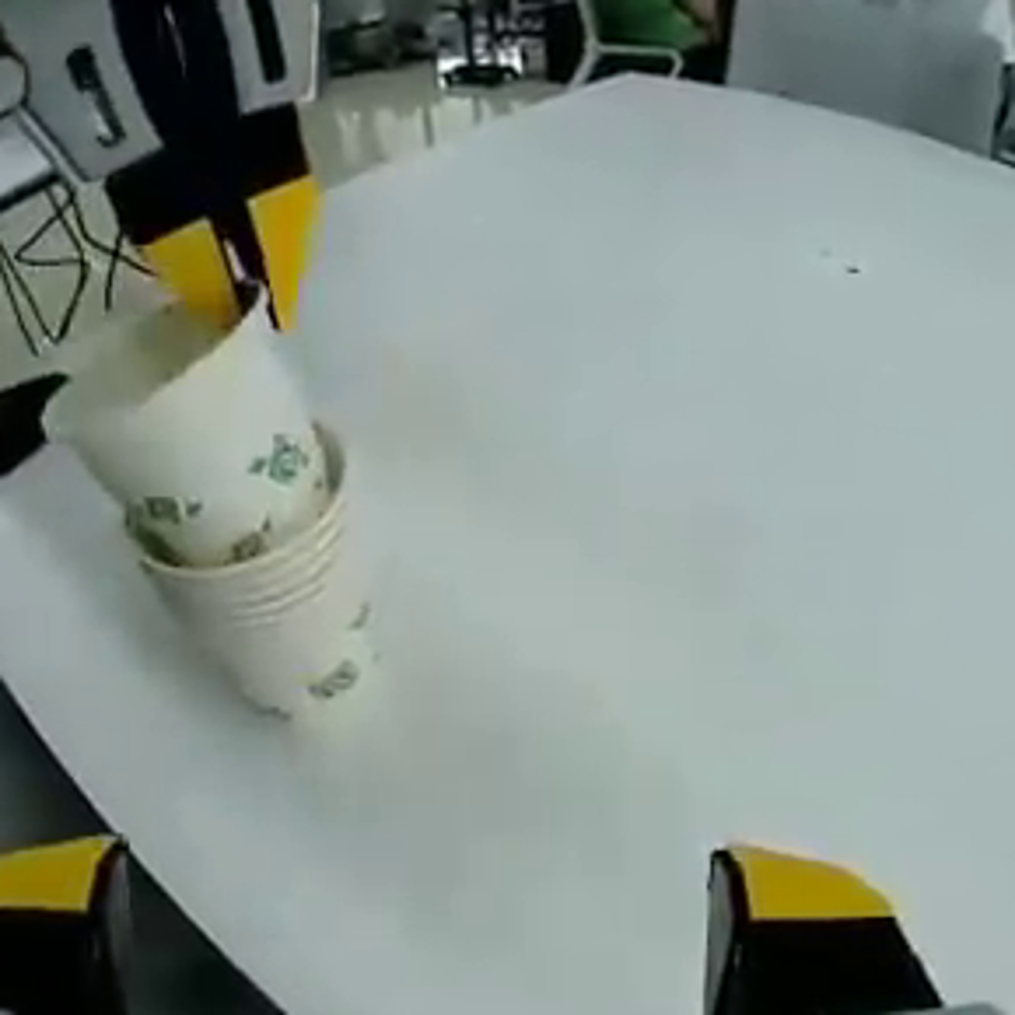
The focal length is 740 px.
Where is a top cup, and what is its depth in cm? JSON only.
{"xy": [187, 421], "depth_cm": 18.9}
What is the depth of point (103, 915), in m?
0.081
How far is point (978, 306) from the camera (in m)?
0.449
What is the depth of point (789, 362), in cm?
41.5
